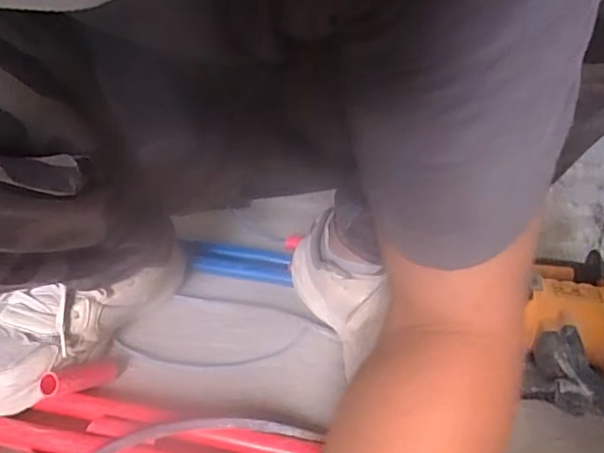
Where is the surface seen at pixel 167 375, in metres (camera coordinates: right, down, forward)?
(-0.129, 0.143, 0.507)

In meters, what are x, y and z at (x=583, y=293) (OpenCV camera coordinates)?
(0.294, 0.070, 0.571)

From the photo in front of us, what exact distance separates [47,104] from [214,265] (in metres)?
0.46

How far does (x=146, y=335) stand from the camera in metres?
0.56

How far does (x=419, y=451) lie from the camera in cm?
24.8

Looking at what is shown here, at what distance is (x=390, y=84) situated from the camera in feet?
0.78

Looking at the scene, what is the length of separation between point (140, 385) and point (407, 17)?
1.309ft

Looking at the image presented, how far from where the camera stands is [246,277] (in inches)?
25.73

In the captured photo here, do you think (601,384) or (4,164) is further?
(601,384)

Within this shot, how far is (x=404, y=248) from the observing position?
10.40 inches

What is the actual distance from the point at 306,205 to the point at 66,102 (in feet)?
2.15

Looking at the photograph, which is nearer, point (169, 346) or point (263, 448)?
point (263, 448)

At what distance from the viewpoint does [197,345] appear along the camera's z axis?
1.834ft

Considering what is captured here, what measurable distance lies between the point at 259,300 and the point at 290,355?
10.1 cm

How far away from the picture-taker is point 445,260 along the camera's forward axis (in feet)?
0.87

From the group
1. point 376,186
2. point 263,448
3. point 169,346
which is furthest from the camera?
point 169,346

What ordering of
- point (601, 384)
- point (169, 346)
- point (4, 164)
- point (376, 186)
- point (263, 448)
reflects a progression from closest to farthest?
point (4, 164) < point (376, 186) < point (263, 448) < point (601, 384) < point (169, 346)

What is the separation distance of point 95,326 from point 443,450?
13.36 inches

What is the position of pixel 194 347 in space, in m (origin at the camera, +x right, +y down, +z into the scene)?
(-0.112, 0.127, 0.554)

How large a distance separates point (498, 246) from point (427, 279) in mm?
38

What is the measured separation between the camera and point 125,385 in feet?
1.57

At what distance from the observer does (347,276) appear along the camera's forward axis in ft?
1.59

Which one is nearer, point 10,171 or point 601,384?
point 10,171
